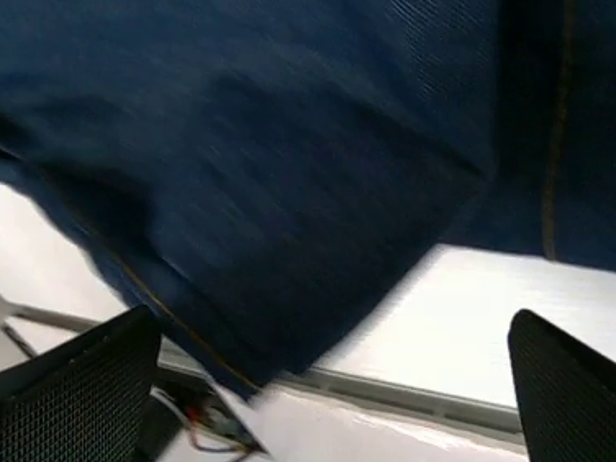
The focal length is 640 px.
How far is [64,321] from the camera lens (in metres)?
0.673

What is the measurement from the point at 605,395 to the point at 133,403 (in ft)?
0.304

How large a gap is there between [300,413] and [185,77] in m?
0.302

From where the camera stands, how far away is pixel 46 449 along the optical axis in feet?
0.325

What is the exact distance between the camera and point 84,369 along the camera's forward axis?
0.368 ft

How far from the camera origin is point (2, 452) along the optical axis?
87mm

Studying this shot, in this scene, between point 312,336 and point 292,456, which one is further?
point 292,456

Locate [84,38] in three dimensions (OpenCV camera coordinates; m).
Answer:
(-0.088, -0.076, 0.263)

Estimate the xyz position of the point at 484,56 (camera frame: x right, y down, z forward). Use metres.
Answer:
(0.036, -0.035, 0.128)

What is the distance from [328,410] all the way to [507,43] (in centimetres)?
31.9

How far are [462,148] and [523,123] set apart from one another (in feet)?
0.167

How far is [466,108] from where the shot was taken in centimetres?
13.4

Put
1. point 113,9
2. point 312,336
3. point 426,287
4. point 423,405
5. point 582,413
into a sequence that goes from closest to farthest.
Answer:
point 582,413 < point 312,336 < point 113,9 < point 426,287 < point 423,405

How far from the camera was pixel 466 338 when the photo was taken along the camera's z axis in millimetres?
298

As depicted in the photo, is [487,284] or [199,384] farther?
[199,384]

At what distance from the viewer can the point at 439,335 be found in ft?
1.015

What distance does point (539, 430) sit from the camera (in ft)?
0.398

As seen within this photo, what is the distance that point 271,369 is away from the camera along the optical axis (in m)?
0.173

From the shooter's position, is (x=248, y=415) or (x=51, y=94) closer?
(x=51, y=94)

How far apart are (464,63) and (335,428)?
368mm

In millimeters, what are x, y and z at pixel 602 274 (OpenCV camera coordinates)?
(107, 16, 224)

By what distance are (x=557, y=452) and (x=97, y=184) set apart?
22.7 cm

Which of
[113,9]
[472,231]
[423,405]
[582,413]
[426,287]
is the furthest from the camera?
[423,405]
